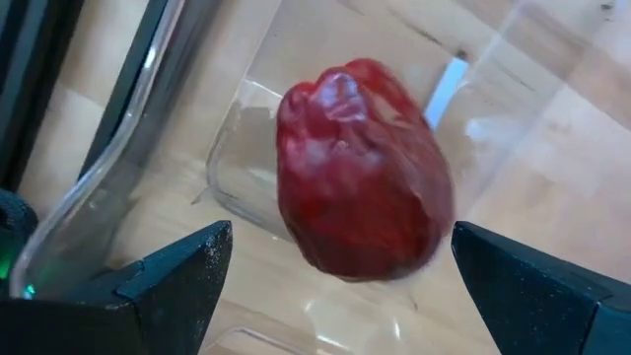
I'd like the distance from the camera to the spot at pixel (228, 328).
8.1 inches
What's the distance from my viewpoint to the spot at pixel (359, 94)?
4.6 inches
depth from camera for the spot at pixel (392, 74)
6.5 inches
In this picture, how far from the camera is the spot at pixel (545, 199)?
7.5 inches
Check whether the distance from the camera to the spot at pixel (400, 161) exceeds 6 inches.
no
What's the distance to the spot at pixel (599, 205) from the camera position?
7.6 inches
